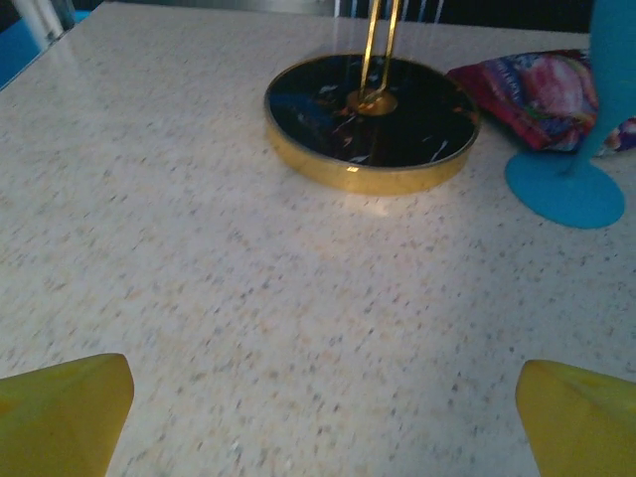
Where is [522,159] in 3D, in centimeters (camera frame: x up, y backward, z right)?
(5.5, -27.1, 14.4)

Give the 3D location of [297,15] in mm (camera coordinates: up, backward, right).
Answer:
(247, -426, -23)

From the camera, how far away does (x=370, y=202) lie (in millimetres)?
243

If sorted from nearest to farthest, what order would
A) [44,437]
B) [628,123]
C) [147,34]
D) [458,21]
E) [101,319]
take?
[44,437] → [101,319] → [628,123] → [147,34] → [458,21]

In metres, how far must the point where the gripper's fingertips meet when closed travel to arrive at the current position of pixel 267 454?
0.080

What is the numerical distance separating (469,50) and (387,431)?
0.374 meters

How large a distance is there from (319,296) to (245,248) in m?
0.051

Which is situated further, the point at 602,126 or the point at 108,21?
the point at 108,21

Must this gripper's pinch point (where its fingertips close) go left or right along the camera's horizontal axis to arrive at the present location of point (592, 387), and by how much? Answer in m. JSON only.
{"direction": "right", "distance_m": 0.052}

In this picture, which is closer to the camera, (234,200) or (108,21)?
(234,200)

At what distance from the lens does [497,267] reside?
213mm

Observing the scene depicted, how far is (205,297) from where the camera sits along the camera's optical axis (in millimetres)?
195

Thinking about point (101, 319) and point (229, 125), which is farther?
point (229, 125)

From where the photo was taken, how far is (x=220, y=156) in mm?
266

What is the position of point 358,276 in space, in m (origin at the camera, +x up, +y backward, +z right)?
(-0.021, -0.207, 0.021)

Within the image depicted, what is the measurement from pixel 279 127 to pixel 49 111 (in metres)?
0.187

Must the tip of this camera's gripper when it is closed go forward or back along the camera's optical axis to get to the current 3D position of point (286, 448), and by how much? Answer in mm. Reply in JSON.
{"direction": "forward", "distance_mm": 60}

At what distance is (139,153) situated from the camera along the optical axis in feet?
0.869

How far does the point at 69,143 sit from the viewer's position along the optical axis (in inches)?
10.63

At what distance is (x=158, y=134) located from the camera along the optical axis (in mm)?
279

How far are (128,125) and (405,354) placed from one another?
251mm

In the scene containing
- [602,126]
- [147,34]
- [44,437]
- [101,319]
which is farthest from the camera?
[147,34]

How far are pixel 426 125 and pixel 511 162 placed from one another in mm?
66

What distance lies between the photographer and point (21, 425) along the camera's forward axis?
0.204 ft

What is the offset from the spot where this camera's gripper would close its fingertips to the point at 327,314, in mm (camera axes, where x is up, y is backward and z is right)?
(-4, -98, 3)

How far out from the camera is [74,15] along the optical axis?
43.4cm

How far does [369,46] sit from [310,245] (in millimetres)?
135
